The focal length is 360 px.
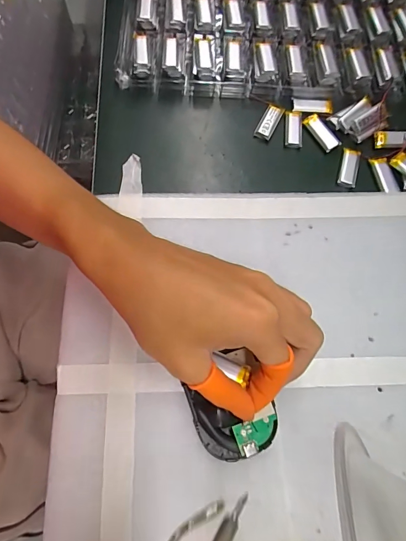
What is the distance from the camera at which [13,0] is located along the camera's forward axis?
0.549m

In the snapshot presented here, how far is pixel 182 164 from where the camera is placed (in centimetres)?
32.3

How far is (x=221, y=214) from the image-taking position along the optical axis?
0.983ft

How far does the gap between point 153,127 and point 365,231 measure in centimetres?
21.3

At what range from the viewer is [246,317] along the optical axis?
0.191 metres

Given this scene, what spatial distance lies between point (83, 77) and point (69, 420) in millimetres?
572

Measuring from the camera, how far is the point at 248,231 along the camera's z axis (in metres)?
0.297

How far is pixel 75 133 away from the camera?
0.569 m

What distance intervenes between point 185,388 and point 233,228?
0.130 meters

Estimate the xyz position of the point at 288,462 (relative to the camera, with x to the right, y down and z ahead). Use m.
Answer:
(0.056, 0.127, 0.252)

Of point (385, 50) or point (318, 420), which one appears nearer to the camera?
point (318, 420)

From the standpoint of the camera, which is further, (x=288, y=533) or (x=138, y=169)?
(x=138, y=169)

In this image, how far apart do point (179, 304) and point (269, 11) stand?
0.368 metres

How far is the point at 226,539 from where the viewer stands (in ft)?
0.594

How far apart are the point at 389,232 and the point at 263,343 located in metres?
0.180

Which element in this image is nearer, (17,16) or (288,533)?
(288,533)

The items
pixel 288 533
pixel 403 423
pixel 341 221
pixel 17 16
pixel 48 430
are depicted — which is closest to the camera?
pixel 288 533

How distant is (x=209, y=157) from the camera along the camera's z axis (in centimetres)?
32.9

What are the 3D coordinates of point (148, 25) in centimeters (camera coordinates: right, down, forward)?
(-5.5, -25.1, 34.8)

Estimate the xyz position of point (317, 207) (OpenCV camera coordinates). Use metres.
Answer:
(0.098, -0.054, 0.310)

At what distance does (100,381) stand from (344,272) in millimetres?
205

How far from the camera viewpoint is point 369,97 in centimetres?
35.6

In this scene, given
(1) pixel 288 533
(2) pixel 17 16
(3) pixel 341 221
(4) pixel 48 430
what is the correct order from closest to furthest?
1. (1) pixel 288 533
2. (3) pixel 341 221
3. (4) pixel 48 430
4. (2) pixel 17 16
